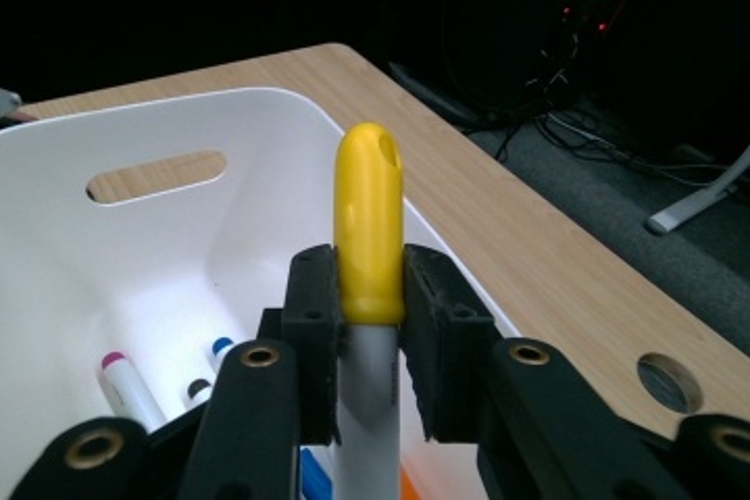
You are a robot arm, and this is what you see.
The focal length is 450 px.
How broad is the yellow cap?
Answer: About 0.7 inches.
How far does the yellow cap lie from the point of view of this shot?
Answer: About 4.1 inches from the camera.
